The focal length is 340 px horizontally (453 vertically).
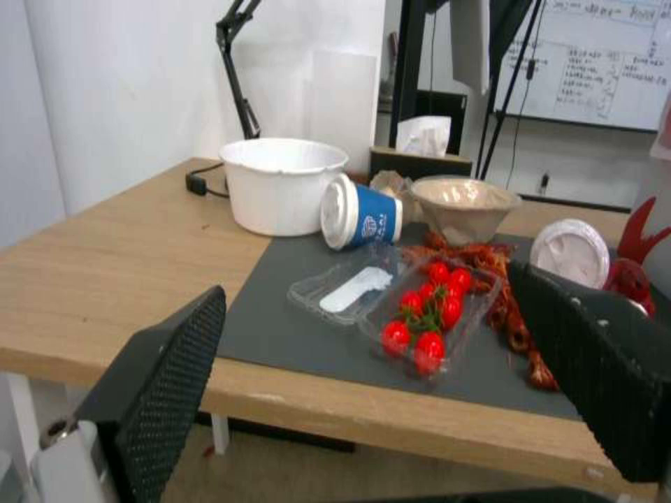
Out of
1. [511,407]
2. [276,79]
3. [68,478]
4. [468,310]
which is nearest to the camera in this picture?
[68,478]

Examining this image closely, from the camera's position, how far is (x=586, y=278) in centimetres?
41.6

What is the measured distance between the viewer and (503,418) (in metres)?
0.290

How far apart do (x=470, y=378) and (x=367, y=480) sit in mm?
877

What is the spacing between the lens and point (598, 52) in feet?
7.404

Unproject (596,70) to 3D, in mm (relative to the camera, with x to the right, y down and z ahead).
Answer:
(1751, -972, 2289)

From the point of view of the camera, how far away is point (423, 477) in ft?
3.632

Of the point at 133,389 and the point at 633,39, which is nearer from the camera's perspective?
the point at 133,389

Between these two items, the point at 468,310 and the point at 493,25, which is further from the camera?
the point at 493,25

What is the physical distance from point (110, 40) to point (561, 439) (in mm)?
1066

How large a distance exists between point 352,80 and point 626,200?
3.108m

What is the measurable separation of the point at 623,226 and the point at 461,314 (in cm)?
56.6

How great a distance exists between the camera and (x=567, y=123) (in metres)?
2.410

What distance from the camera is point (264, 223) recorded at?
532 mm

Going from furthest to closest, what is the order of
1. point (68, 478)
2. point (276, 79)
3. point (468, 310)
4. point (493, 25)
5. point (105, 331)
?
point (493, 25)
point (276, 79)
point (468, 310)
point (105, 331)
point (68, 478)

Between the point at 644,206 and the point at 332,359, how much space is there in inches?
21.58

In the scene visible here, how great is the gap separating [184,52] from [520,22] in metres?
1.174

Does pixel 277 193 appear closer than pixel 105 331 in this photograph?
No

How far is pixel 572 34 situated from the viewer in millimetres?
2234

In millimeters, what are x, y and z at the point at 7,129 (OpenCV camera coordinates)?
(-774, -231, 780)

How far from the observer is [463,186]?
0.630 meters

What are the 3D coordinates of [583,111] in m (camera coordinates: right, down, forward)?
(1.725, -0.788, 2.372)

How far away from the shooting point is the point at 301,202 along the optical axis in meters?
0.521
